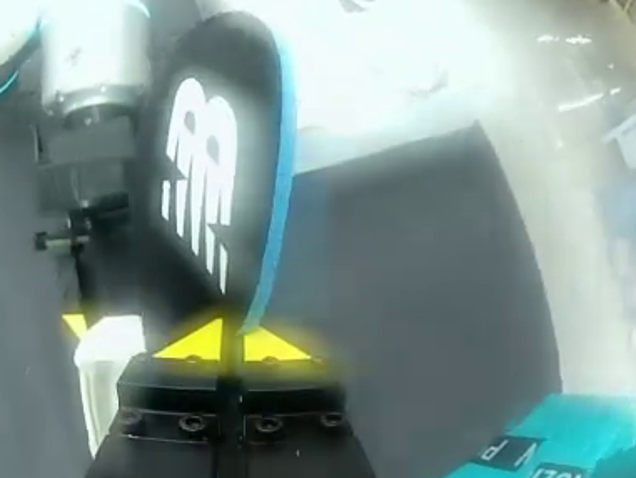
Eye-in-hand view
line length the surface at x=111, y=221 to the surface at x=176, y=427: 27.6 centimetres.
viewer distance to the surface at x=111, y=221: 28.6 centimetres.
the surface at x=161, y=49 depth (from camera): 33.7 centimetres.
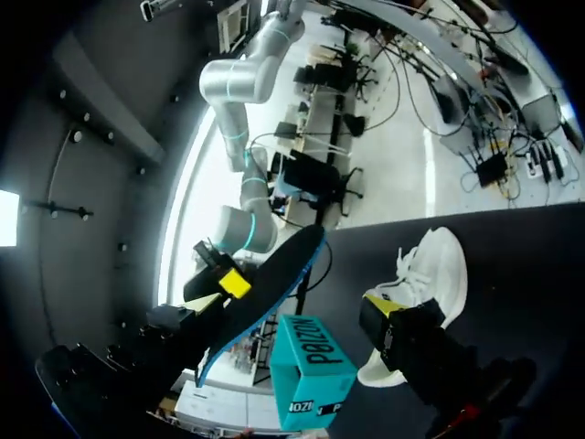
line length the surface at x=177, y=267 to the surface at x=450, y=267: 366.5 centimetres.
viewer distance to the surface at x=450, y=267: 21.1 centimetres.
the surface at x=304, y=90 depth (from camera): 344.6 centimetres.
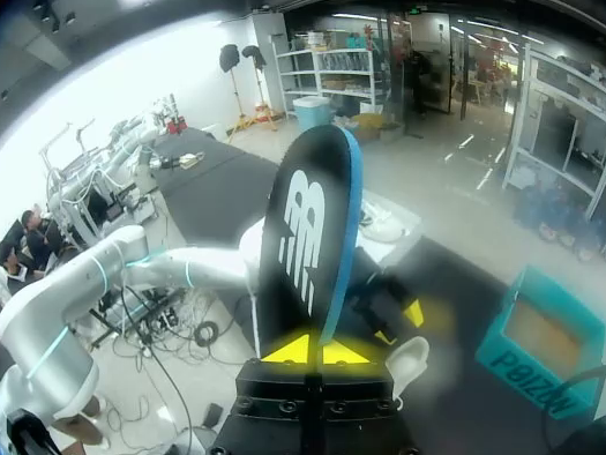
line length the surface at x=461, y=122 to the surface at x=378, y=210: 461.2 centimetres.
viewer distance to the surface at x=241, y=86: 412.7 centimetres.
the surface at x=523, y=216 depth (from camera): 165.5 centimetres.
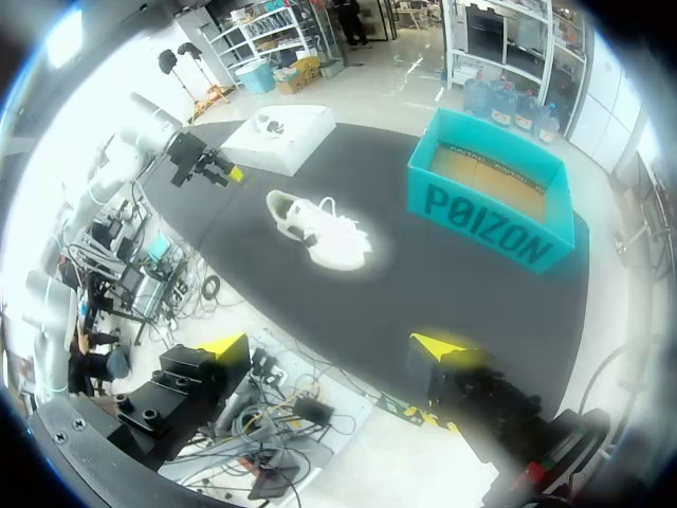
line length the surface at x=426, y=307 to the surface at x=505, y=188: 42.3 centimetres.
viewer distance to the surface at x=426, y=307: 43.7 centimetres.
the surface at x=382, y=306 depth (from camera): 46.4 centimetres.
